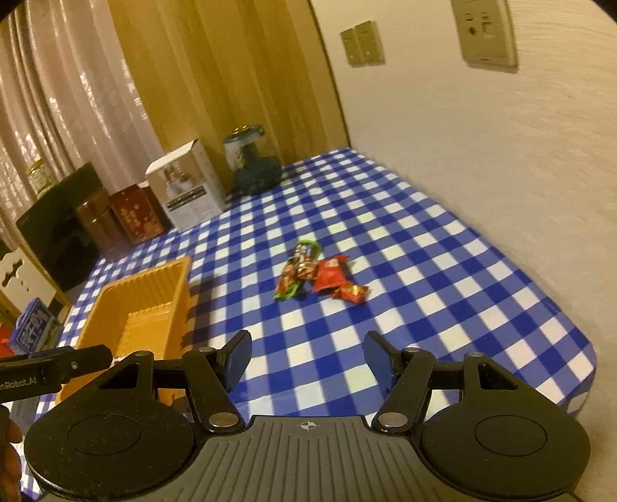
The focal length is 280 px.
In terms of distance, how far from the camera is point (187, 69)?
0.574 m

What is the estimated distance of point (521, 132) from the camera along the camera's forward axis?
224mm

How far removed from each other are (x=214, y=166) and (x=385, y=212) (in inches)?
20.18

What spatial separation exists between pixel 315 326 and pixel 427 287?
0.149 meters

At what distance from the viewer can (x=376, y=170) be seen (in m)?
0.635

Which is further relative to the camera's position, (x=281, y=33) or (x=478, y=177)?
(x=281, y=33)

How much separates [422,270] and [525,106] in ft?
0.823

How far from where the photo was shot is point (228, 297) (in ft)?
1.461

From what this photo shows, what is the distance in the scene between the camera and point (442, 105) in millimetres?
341

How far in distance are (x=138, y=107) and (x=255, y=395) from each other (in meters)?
1.642

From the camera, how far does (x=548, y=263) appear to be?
0.837 feet

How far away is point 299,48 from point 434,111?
1.575ft

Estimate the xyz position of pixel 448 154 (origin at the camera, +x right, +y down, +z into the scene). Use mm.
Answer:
(221, -176, 387)

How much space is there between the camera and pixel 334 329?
340 mm

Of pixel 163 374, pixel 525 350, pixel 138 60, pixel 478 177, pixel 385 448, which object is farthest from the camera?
pixel 138 60

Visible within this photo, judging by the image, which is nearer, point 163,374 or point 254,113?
point 163,374

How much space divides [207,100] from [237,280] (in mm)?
519

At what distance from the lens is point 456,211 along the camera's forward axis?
16.94 inches

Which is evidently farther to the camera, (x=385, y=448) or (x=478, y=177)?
(x=478, y=177)

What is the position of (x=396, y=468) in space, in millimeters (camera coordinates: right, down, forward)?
(17, 37, 43)

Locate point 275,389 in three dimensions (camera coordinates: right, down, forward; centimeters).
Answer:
(-3.5, 13.4, 29.8)

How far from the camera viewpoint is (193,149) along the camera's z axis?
1.999 ft

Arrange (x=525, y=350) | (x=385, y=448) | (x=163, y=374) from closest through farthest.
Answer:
1. (x=385, y=448)
2. (x=163, y=374)
3. (x=525, y=350)
